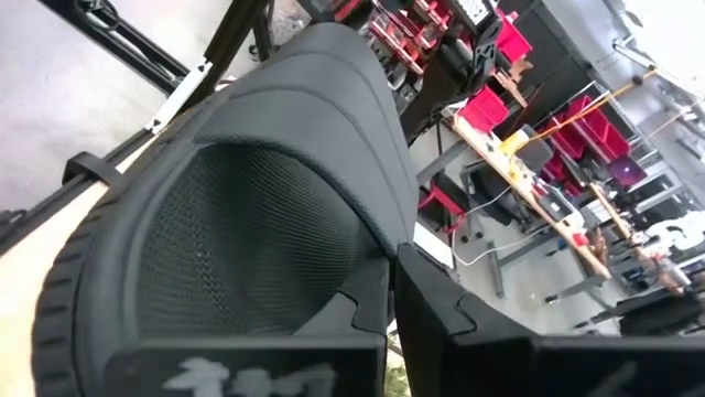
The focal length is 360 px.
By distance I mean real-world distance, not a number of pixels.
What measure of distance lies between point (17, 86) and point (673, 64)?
233.29 inches

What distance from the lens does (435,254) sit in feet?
3.107

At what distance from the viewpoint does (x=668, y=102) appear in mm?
4338

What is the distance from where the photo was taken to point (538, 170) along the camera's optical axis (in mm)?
2980

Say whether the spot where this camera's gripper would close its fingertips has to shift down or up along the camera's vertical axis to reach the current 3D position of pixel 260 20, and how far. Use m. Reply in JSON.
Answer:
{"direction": "up", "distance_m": 0.293}

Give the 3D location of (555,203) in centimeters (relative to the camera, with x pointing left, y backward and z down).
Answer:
(-144.0, -253.2, 2.3)

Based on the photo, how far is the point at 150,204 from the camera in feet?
0.292

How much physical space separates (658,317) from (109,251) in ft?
14.340

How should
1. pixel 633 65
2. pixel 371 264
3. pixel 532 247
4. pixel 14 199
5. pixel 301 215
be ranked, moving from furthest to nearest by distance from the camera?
pixel 633 65
pixel 532 247
pixel 14 199
pixel 301 215
pixel 371 264

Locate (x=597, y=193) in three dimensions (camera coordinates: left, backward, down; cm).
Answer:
(-271.5, -394.3, -7.4)

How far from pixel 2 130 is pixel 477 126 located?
7.998 ft

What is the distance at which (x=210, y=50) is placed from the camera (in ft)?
1.879

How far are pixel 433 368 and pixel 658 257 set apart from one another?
4335 millimetres

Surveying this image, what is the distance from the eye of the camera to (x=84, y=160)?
46.2 cm

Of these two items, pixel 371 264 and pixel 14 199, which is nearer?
pixel 371 264

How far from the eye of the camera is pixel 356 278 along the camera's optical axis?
8.1 centimetres

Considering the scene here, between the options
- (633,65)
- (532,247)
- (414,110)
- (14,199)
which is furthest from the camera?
(633,65)

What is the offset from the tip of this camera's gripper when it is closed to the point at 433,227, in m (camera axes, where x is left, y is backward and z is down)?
(-0.643, -2.823, 0.207)

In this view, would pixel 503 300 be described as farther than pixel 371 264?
Yes

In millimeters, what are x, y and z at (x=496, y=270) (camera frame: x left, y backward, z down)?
(-1295, -3236, 640)

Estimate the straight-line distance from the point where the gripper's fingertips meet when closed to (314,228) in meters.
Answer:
0.045

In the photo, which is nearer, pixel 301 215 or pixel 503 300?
pixel 301 215

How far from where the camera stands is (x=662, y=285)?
11.208 feet

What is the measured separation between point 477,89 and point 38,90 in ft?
5.645

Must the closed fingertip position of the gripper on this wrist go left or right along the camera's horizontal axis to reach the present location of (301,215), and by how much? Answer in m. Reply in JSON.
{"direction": "left", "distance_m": 0.032}

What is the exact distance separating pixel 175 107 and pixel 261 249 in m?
0.538

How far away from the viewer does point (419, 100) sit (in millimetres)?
588
